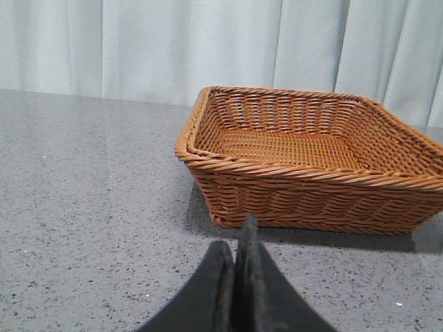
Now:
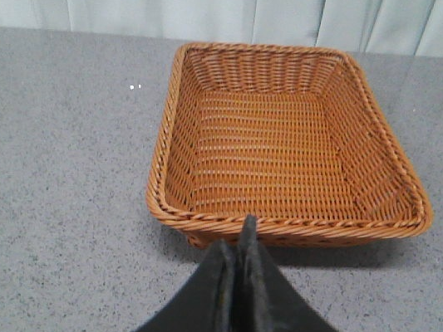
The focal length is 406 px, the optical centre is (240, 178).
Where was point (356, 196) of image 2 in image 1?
hidden
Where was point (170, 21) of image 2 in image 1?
[195, 91]
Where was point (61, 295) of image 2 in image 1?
[66, 252]
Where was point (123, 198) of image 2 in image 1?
[143, 191]
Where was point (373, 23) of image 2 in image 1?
[384, 95]
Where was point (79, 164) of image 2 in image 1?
[99, 168]
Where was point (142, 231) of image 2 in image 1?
[162, 213]
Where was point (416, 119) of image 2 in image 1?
hidden
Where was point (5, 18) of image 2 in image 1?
[43, 86]
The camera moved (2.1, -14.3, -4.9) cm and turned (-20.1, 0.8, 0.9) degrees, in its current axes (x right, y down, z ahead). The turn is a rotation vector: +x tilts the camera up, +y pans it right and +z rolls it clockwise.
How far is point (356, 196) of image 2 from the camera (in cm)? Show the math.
Same point in image 1: hidden, so can't triangulate
Depth ≈ 42.6 cm
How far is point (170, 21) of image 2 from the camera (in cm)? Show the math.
Same point in image 1: (195, 91)
Lens distortion: small
Corrected for the turn = (195, 91) rotated by (20.1, -0.8, -0.9) degrees = (179, -77)
Disparity in y = -77 - 21 = -98 px
Pixels from centre = -77 - 178 = -255 px
Depth = (focal length · move down - pixels from centre · move ahead) / disparity = (406 · (-14.3) - (-255) · (-4.9)) / (-98) = (-5805.8 - 1249.5) / (-98) = -7055.3 / (-98) = 72.0 cm
